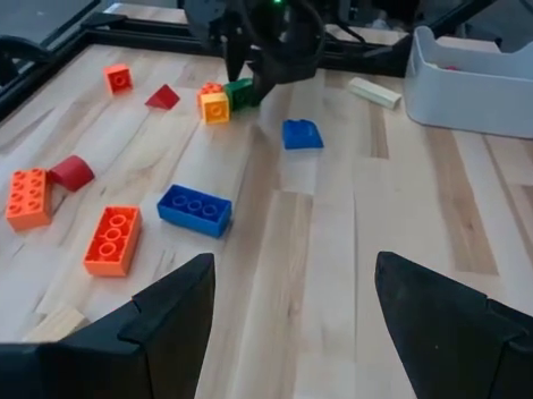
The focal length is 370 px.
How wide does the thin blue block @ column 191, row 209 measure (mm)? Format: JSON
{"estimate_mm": 36}
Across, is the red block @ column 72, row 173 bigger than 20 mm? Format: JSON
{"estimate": true}
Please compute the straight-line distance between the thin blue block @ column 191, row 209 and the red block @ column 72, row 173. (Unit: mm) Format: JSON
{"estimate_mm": 142}
